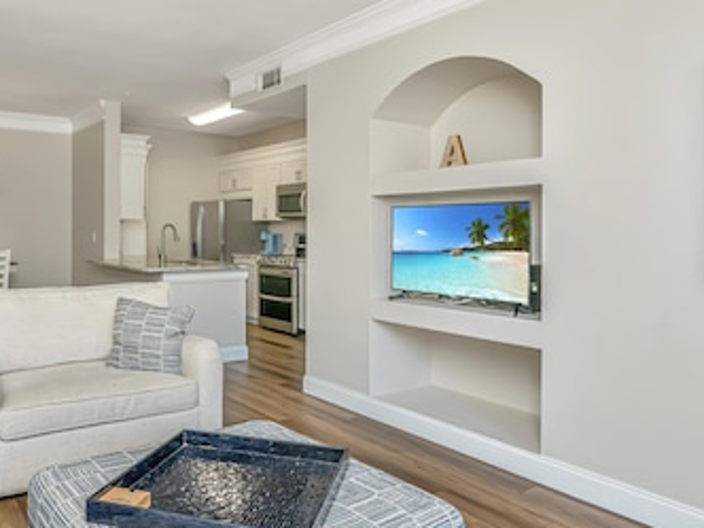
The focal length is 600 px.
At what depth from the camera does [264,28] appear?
13.0 ft

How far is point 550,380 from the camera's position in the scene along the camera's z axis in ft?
10.3

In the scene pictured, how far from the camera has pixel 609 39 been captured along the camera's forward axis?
2820 mm

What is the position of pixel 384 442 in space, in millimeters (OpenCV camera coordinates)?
(151, 999, 3578)

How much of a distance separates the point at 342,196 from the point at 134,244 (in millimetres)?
3722

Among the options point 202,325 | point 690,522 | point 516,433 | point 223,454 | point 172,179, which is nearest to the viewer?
point 223,454

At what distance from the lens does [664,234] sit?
273 centimetres

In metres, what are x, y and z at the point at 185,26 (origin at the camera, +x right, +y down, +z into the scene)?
(-1.14, -1.62, 3.82)

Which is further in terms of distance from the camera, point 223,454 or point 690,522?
point 690,522

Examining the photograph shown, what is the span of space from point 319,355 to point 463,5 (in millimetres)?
2478

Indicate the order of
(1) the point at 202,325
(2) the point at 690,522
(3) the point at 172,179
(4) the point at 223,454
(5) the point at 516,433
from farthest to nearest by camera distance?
(3) the point at 172,179 > (1) the point at 202,325 > (5) the point at 516,433 > (2) the point at 690,522 > (4) the point at 223,454

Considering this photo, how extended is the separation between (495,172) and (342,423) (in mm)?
1773

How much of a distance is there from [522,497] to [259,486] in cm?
161

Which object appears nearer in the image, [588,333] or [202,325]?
[588,333]

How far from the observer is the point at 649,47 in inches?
107

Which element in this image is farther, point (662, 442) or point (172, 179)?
point (172, 179)

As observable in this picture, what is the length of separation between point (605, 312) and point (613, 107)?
91 cm

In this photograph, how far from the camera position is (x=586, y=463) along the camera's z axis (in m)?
3.02

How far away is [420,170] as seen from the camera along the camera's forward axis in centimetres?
403

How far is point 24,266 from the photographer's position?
21.7ft

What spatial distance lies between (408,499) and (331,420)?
6.80 feet

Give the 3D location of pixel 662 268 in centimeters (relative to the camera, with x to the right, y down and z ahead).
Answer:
(125, 0, 275)

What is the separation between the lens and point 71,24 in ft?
11.8
